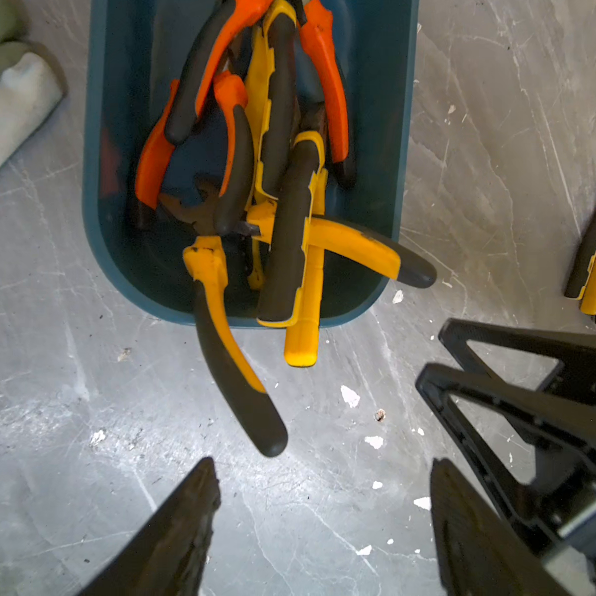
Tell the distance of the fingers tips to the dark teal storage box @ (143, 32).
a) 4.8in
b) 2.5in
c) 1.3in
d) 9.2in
d)
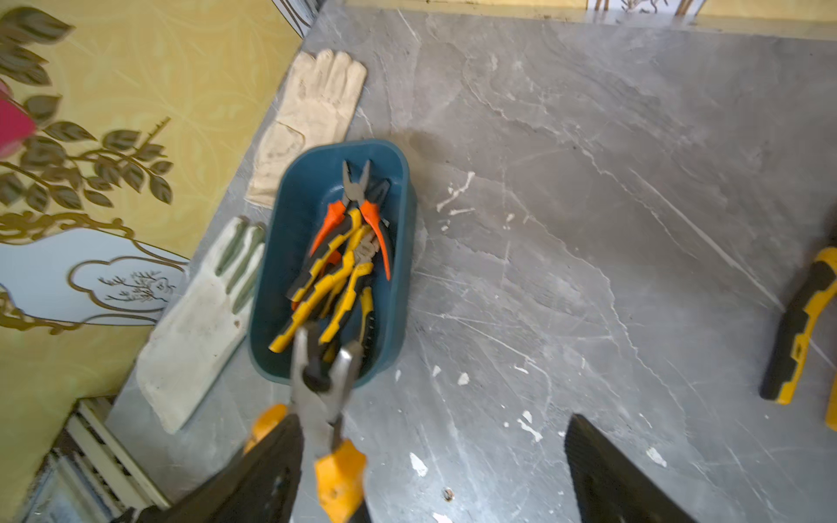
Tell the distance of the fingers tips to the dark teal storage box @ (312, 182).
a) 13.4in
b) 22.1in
a)
